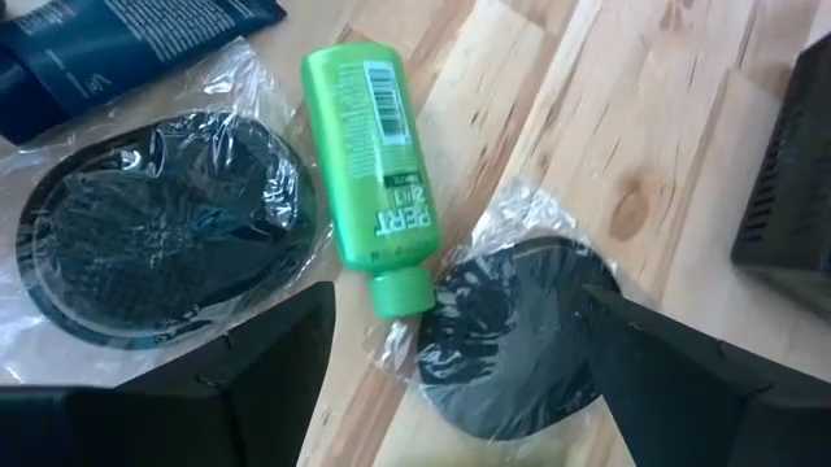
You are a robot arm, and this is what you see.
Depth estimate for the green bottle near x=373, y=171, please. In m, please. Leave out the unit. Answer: 0.143
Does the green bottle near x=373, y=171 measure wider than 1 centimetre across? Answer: Yes
